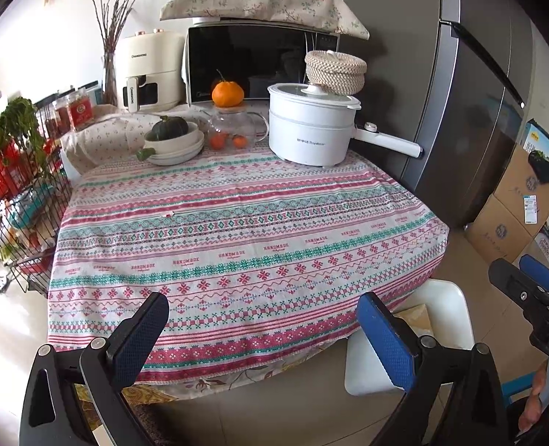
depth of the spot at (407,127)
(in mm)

577 mm.

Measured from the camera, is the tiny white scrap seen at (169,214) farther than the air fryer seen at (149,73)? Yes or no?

No.

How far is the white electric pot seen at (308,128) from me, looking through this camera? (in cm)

48.0 cm.

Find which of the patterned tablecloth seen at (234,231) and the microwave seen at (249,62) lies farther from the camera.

The microwave.

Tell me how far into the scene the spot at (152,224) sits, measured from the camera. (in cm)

37.4 cm.

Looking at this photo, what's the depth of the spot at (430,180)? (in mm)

586 mm.

